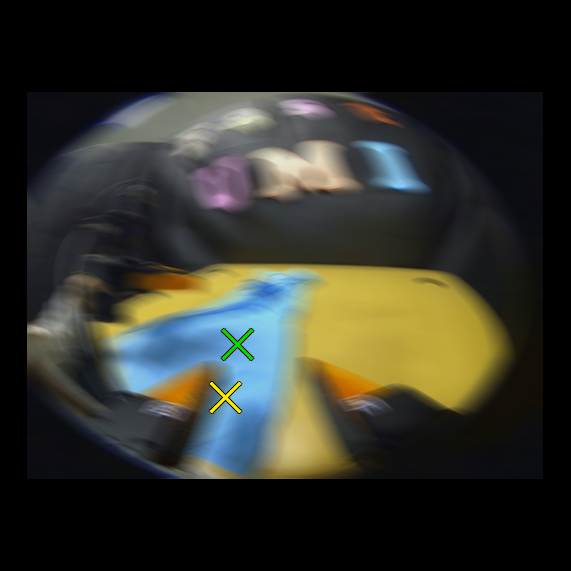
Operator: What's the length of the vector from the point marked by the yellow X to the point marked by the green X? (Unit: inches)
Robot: 4.5 inches.
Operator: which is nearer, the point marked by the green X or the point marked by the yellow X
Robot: The point marked by the yellow X.
